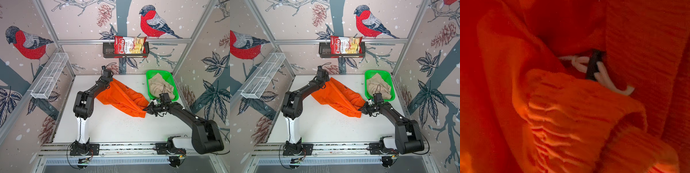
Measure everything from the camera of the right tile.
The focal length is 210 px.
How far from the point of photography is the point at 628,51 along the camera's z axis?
0.385 feet

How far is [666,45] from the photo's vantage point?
103 mm

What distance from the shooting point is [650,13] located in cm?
10.1

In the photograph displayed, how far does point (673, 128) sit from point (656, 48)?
0.166ft

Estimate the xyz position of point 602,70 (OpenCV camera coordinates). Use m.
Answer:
(0.016, -0.009, 0.134)

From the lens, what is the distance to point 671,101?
0.402 ft

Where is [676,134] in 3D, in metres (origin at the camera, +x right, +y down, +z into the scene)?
(0.060, 0.027, 0.131)

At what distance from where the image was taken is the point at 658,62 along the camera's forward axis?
109mm

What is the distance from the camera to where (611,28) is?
12.0 cm

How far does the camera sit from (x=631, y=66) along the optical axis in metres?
0.119

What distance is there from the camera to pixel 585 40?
0.147 meters

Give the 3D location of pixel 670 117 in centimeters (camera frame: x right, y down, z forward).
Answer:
(5.5, 1.7, 12.8)

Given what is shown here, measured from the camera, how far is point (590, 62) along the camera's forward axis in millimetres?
142
